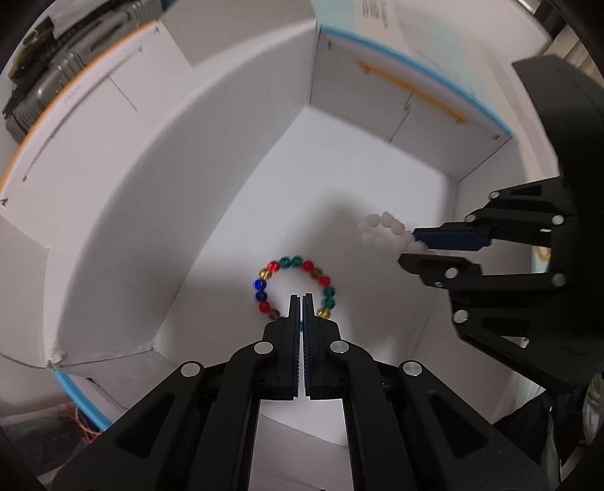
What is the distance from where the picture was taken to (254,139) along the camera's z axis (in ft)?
0.615

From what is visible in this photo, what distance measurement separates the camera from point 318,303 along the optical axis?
18.9 cm

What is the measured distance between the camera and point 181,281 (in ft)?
0.600

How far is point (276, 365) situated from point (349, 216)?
16.9 cm

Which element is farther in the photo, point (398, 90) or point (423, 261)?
point (398, 90)

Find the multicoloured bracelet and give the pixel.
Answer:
[293, 286]

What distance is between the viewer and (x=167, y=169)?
110 millimetres

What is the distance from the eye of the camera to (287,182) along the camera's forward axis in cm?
22.1

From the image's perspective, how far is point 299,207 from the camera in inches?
8.43

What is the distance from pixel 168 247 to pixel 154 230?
0.025 m

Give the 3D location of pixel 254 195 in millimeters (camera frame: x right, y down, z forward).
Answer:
(-43, -50, 214)

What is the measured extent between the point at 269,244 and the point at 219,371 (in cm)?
14.1

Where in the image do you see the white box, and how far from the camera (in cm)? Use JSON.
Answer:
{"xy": [211, 159], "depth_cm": 14.6}

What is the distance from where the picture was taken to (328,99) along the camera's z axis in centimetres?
23.3

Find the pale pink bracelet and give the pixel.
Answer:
[381,230]

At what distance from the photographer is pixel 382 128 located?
236mm

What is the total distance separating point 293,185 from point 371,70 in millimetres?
146

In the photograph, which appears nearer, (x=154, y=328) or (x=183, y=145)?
(x=183, y=145)

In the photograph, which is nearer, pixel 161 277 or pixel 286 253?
pixel 161 277

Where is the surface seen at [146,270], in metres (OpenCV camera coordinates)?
(-0.102, 0.015, 0.129)
